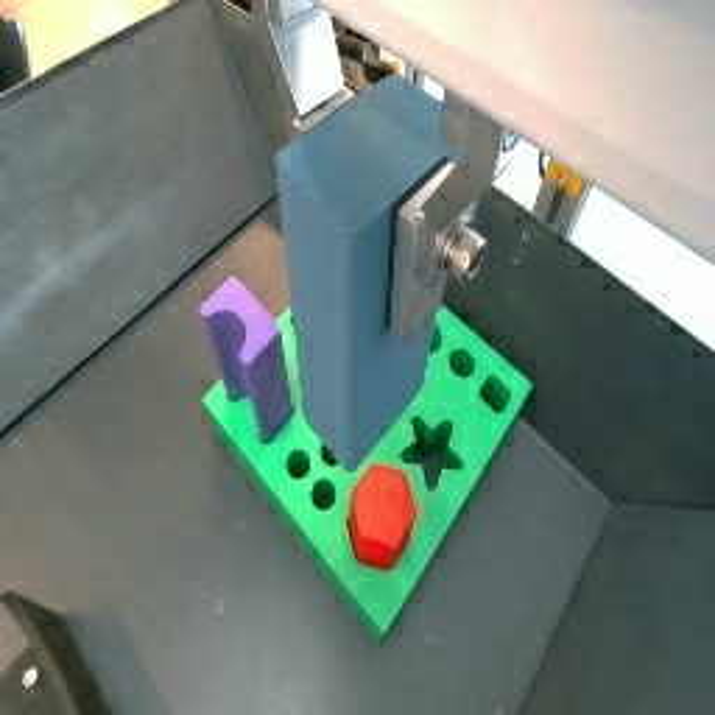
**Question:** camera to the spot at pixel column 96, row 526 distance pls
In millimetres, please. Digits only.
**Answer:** 414

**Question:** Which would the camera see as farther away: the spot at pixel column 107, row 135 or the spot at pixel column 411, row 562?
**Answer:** spot at pixel column 107, row 135

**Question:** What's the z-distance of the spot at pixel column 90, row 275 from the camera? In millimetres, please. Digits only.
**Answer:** 485

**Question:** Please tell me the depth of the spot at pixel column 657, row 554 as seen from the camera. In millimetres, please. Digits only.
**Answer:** 365

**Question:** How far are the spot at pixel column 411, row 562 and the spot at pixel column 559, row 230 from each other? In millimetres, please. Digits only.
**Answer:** 285

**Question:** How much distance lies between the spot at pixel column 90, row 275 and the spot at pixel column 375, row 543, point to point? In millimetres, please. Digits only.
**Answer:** 391

